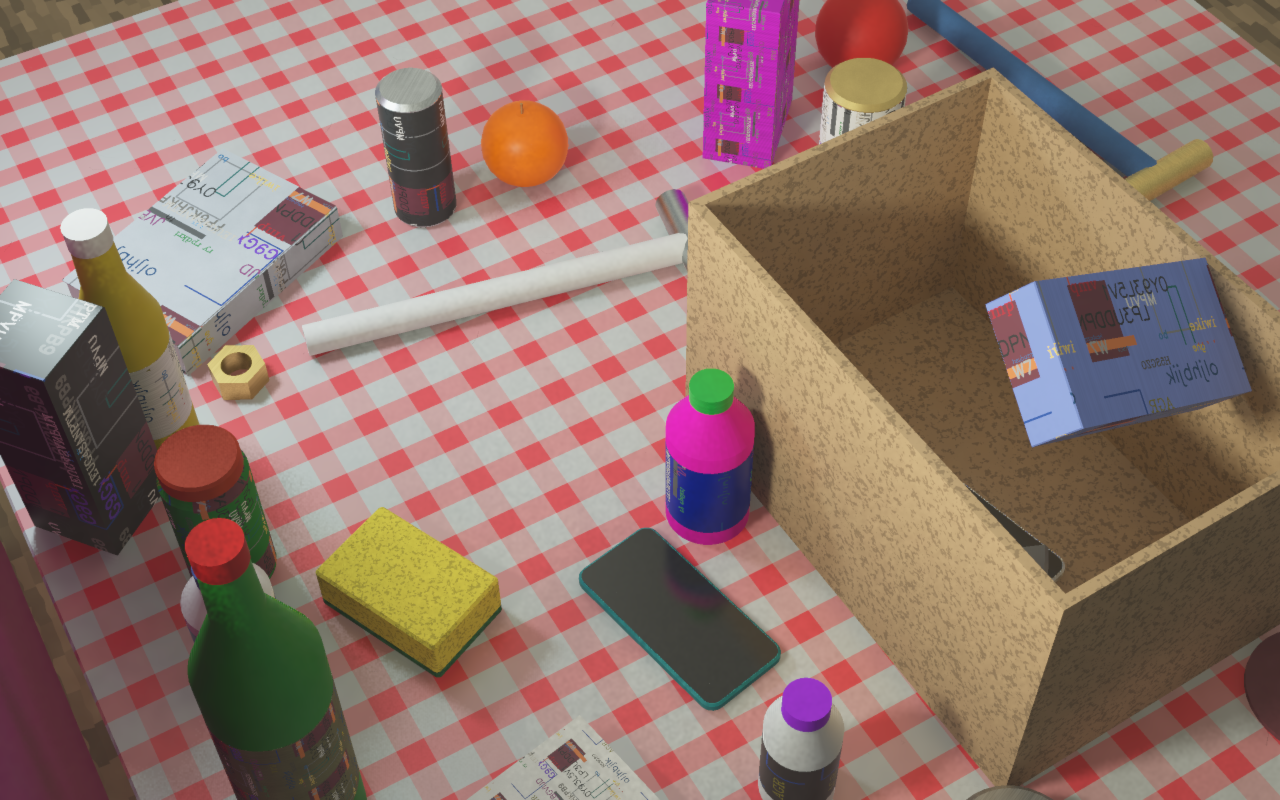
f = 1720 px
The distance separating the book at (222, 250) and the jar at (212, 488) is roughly 0.33 m.
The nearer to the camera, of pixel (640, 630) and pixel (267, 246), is pixel (640, 630).
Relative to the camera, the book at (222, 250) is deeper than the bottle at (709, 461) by 0.22 m.
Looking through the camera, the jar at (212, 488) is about 1.12 m away.
